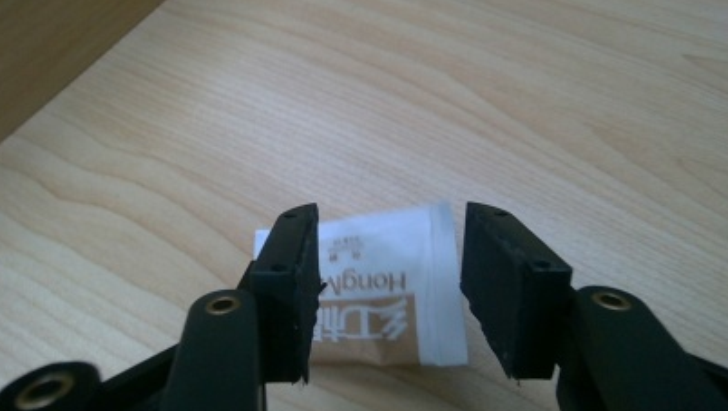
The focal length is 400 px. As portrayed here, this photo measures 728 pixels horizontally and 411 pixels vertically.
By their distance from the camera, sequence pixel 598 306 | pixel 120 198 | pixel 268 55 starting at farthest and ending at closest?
pixel 268 55, pixel 120 198, pixel 598 306

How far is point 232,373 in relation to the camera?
2.07 inches

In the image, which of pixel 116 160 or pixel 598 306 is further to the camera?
pixel 116 160

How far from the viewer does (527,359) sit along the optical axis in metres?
0.073

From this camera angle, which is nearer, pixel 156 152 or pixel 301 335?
pixel 301 335

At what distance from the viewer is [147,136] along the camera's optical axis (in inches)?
6.53

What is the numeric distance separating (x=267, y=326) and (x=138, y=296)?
90 mm

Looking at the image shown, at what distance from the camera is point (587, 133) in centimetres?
15.6

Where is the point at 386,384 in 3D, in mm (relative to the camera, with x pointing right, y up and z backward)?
(7, -55, -121)

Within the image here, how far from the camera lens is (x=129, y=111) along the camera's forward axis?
17.3 cm

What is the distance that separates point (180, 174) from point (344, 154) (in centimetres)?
6.7

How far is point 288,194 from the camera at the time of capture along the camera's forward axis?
151 mm

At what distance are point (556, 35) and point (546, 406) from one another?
15.5 centimetres

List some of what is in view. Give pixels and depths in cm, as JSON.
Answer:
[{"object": "white tea sachet", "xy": [386, 288], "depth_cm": 11.7}]

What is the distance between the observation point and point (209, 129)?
166mm

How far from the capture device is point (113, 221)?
0.149 m

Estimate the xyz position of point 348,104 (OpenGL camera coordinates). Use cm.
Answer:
(-0.7, 4.3, -16.9)

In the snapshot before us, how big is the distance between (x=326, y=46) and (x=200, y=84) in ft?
0.199
